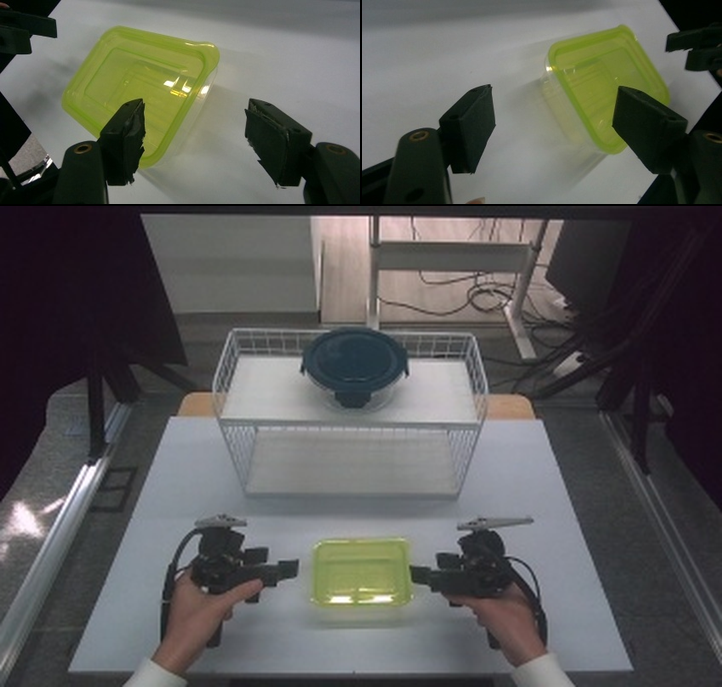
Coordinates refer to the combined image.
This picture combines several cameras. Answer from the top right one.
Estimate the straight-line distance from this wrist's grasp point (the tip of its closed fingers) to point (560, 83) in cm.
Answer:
4.9

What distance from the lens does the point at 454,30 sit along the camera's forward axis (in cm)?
18.0

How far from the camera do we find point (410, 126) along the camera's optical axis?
136 millimetres

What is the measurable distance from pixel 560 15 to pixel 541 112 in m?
0.158

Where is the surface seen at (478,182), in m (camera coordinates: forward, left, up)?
(0.143, 0.050, -0.063)

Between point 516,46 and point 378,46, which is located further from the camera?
point 516,46

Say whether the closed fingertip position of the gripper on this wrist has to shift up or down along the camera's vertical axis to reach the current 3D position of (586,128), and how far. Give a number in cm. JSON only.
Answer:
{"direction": "down", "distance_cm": 2.6}

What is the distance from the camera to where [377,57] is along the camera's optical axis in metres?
0.142

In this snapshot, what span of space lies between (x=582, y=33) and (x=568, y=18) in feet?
0.095

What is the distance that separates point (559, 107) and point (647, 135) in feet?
0.411

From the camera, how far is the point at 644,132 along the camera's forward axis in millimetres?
86

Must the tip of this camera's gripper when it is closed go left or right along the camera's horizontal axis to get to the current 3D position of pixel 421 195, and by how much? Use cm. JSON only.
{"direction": "left", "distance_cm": 3.6}

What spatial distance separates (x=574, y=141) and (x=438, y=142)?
0.154m

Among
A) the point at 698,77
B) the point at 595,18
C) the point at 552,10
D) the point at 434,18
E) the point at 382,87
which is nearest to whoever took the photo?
the point at 382,87

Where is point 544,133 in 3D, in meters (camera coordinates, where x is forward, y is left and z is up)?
(0.185, -0.002, -0.032)

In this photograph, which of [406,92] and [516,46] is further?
[516,46]

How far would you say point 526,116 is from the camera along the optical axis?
183 mm

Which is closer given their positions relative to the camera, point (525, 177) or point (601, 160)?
point (525, 177)

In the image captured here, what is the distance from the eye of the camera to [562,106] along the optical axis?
0.681 ft

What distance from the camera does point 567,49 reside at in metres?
0.176

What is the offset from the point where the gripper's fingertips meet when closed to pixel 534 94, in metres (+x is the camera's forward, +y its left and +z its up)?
(0.089, 0.012, 0.003)

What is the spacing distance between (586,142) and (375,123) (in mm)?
185

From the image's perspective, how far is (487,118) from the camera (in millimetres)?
98

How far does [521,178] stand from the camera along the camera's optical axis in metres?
0.159

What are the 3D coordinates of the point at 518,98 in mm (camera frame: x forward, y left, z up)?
(186, 24, 4)

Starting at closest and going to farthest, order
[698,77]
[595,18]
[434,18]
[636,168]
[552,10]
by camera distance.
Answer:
[434,18] < [636,168] < [552,10] < [595,18] < [698,77]

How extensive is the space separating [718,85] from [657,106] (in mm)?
530
